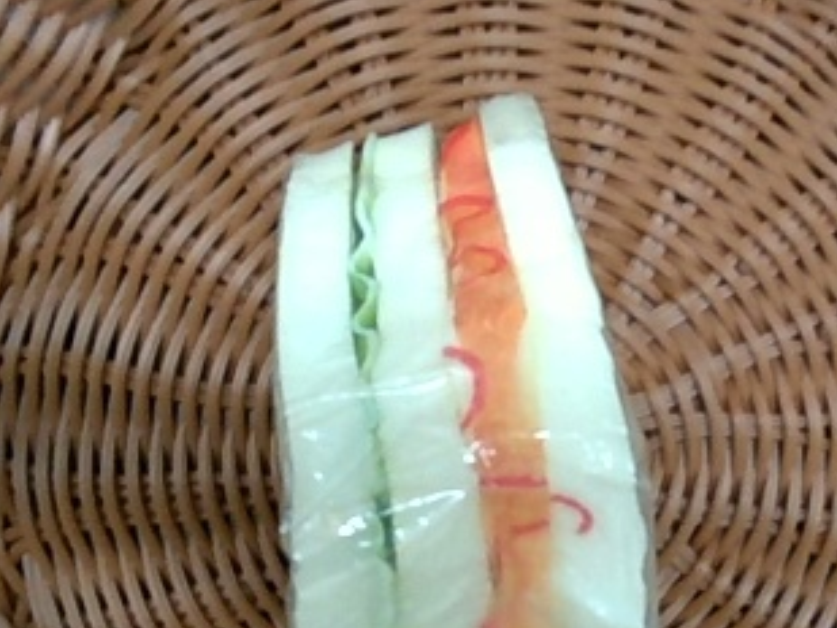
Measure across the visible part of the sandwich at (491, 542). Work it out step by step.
Physical size ≈ 5.0 cm
Edges: (289, 543), (652, 542)
Apparent size = √((652 - 289)² + (543 - 542)²) = 363 px
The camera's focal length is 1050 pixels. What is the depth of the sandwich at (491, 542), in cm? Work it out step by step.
Depth = focal length × physical size / apparent size = 1050 × 5.0 / 363 = 14.5 cm
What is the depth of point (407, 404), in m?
0.147
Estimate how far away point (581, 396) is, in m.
0.150
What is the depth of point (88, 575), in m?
0.218
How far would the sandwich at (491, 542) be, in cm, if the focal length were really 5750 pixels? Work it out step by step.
Depth = focal length × physical size / apparent size = 5750 × 5.0 / 363 = 79.2 cm
